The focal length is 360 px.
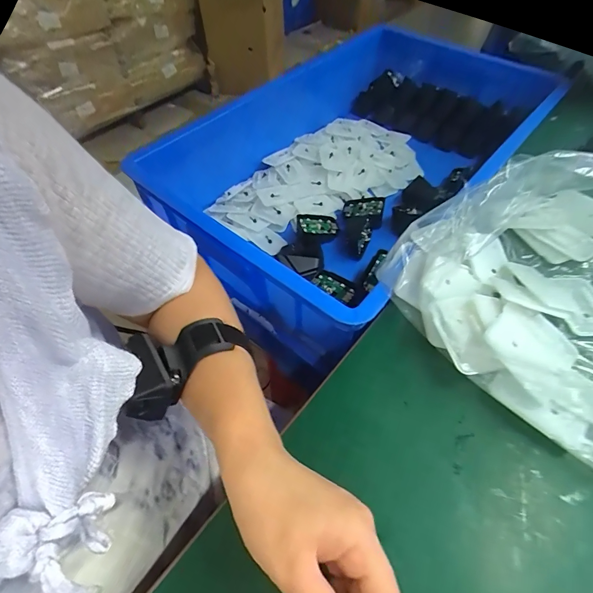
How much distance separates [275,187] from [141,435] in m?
0.43

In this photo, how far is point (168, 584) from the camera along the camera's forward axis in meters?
0.25

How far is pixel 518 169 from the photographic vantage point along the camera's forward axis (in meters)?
0.32

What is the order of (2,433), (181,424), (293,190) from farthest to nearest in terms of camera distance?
(293,190)
(181,424)
(2,433)

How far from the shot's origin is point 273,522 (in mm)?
185

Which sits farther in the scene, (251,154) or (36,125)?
(251,154)

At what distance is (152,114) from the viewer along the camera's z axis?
1691 millimetres

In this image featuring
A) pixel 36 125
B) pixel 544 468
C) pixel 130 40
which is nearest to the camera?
pixel 36 125

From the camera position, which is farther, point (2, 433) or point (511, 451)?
point (511, 451)

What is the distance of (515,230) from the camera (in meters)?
0.39

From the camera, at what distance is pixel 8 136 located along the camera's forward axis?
0.18 metres

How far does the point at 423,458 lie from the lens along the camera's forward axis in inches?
10.87

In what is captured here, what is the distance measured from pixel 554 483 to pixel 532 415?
4.6cm

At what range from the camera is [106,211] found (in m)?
0.23

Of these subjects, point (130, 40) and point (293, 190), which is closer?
point (293, 190)

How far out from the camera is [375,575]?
0.588 feet

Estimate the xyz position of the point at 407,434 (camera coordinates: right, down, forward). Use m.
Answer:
(0.087, 0.108, 0.286)

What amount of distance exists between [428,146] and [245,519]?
66.6 centimetres

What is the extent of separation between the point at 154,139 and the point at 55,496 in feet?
6.07

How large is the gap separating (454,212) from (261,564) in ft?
1.00

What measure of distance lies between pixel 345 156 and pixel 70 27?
1.26 metres

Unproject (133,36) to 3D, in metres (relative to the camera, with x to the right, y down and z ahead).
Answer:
(-0.613, -0.977, 1.371)

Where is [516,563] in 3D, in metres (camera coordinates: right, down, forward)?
(0.142, 0.172, 0.234)
